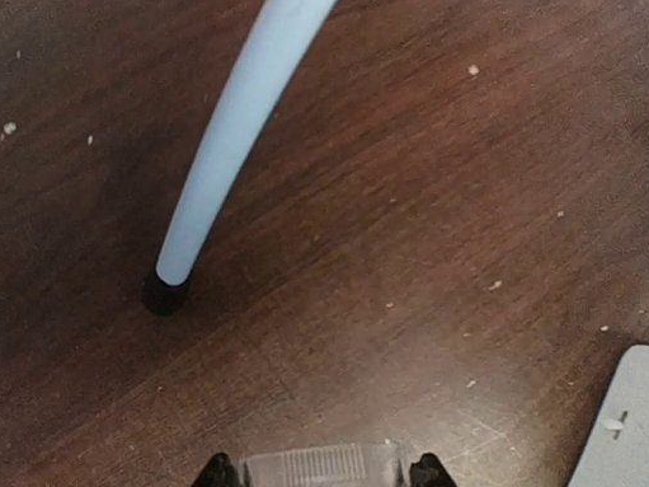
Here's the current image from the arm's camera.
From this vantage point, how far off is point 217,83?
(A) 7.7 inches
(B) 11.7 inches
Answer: (A)
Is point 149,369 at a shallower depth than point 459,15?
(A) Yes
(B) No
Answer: (A)
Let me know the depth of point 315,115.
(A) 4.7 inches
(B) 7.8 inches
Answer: (B)
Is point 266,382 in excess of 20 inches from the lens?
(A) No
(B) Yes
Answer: (A)
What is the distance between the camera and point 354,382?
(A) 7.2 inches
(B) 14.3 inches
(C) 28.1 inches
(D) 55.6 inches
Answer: (A)
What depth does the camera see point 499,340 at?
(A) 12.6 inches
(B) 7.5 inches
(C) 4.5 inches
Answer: (B)
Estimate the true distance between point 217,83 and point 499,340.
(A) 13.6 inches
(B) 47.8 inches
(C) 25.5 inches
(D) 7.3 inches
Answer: (D)
